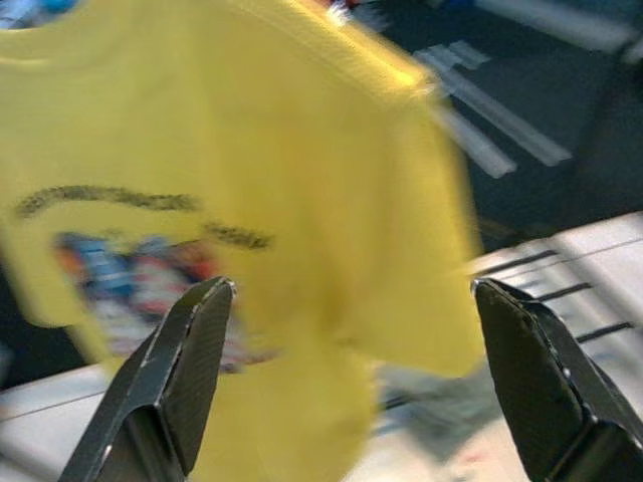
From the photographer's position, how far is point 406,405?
86.0cm

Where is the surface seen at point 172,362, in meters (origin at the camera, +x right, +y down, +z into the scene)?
(-0.028, 0.022, 0.073)

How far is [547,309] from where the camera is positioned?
8.8 centimetres

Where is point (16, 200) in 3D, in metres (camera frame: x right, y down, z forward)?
(-0.247, -0.032, 0.323)

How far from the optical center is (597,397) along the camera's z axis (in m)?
0.07

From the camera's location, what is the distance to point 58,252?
13.30 inches

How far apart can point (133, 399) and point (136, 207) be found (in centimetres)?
26.9

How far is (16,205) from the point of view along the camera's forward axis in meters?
0.33

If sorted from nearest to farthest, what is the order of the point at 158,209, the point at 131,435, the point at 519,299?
1. the point at 131,435
2. the point at 519,299
3. the point at 158,209

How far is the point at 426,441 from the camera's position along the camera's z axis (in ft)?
2.73

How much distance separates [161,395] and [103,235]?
0.976 ft

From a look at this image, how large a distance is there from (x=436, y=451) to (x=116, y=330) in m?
0.70

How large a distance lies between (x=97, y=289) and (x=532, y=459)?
35.6 centimetres

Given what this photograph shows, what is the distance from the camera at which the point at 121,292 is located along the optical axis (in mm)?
344

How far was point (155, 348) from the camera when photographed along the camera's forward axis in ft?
0.25

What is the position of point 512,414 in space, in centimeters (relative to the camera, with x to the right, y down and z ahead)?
(4.1, 3.8, 8.9)

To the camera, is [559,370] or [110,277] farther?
[110,277]

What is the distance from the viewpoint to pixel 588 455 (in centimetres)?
6.8

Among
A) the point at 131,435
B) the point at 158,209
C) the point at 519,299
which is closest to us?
the point at 131,435

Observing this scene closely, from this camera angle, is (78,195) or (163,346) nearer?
(163,346)

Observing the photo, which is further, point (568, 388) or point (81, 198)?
point (81, 198)

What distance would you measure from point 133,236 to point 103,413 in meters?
0.28
